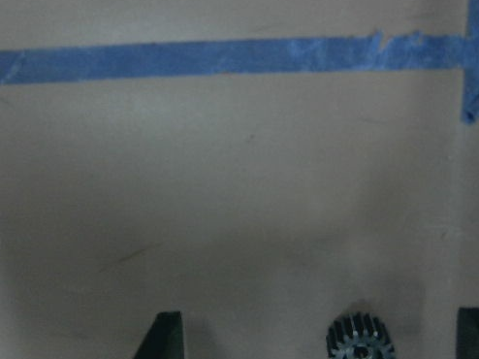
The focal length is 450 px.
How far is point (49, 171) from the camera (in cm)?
14.0
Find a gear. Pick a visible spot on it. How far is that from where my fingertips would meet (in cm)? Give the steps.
Where the fingertips would meet: at (316, 318), depth: about 16.0 cm
Gear: at (360, 347), depth: about 15.0 cm
Ahead = object depth - fingertip depth = 15.0 - 16.0 = -1.0 cm
Right of the fingertips: about 1.4 cm
Down from the fingertips: about 0.6 cm
Distance = sqrt(ahead^2 + right^2 + down^2) = sqrt((-1.0)^2 + 1.4^2 + 0.6^2) = 1.8 cm
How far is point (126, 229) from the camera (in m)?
0.145
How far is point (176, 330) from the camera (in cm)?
13.8
